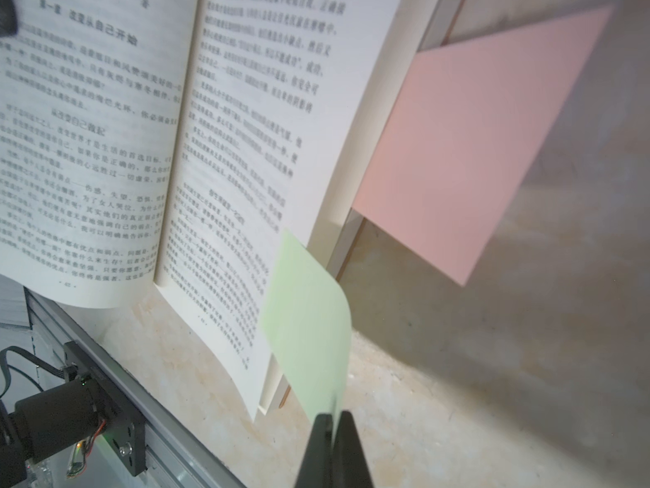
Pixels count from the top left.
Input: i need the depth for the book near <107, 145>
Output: Approximately 5.8 inches.
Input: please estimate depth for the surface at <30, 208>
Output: Depth: 6.2 inches.
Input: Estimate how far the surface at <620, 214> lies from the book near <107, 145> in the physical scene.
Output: Best guess: 8.3 inches.
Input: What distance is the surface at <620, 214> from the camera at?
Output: Depth: 3.0 inches.
